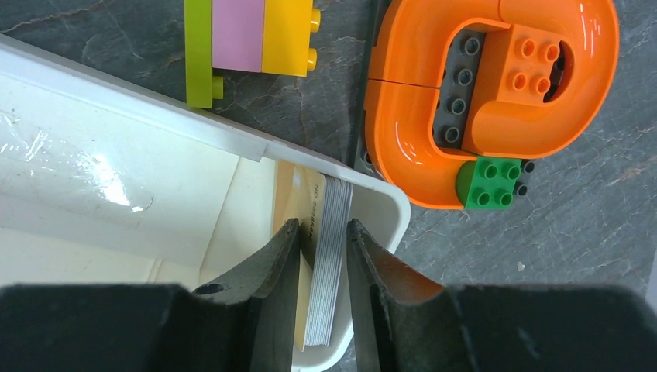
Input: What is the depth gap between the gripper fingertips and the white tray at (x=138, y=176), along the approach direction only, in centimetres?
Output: Approx. 2.8 centimetres.
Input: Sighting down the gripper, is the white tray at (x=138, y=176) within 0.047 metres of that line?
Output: No.
